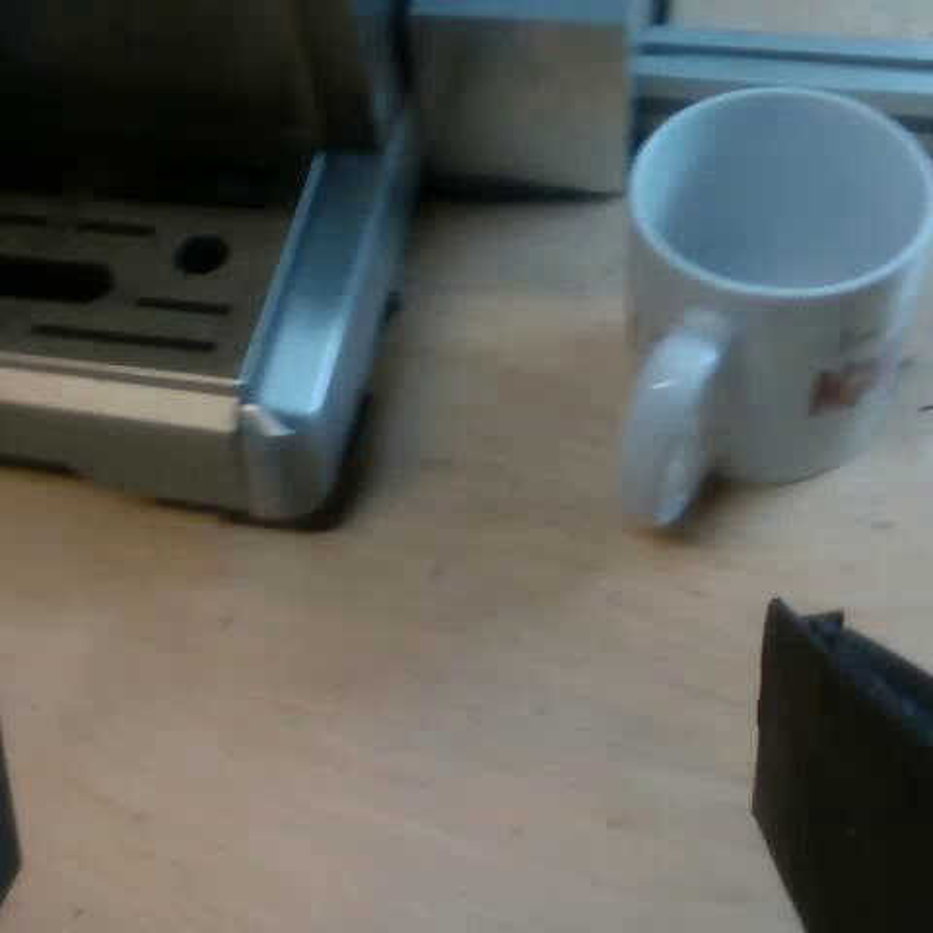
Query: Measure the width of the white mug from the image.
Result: 75 mm.
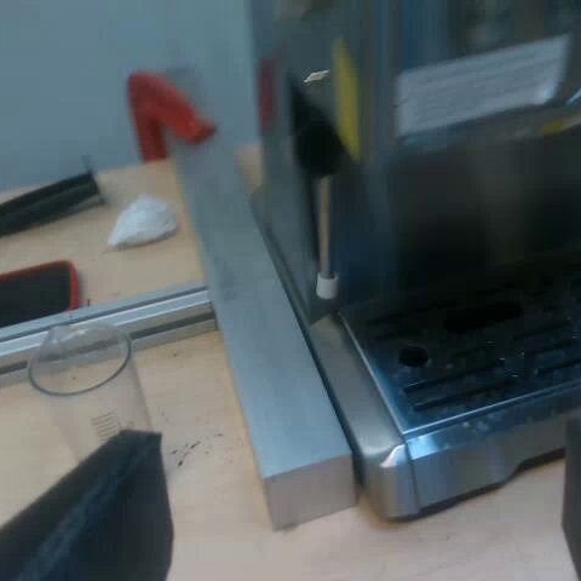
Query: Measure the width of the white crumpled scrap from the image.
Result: 56 mm.
